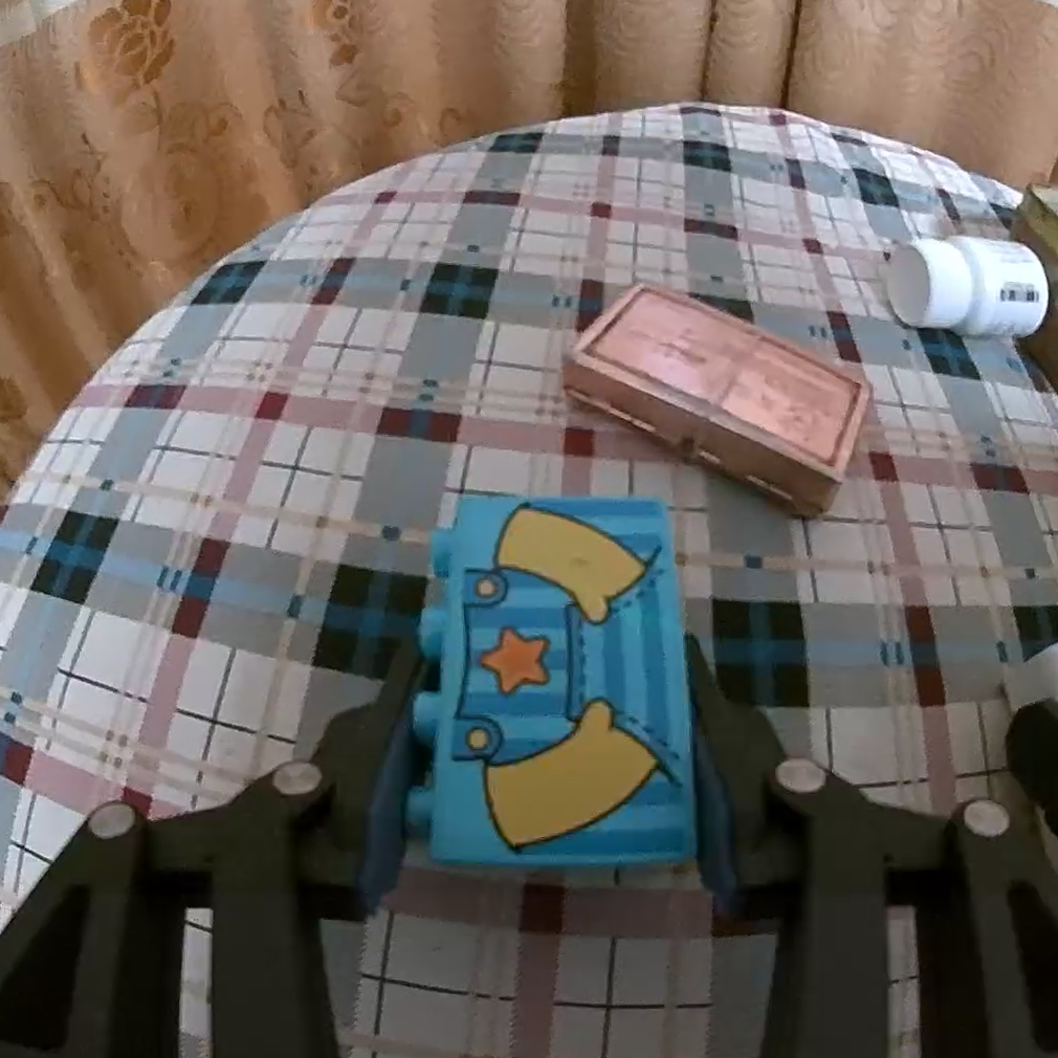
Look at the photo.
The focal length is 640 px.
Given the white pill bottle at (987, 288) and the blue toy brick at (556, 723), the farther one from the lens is the white pill bottle.
